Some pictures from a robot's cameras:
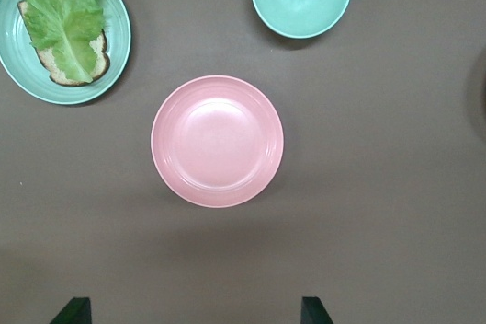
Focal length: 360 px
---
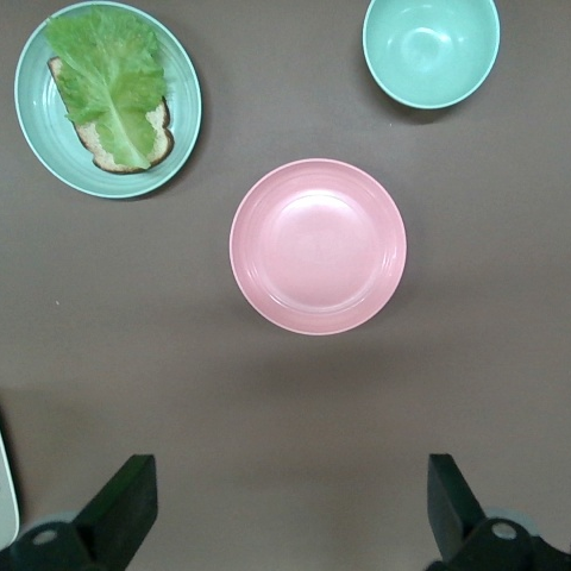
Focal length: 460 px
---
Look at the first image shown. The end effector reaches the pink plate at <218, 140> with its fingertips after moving 7 mm to the right, 75 mm up and 394 mm forward.
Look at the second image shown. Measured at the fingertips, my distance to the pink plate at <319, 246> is 388 mm.
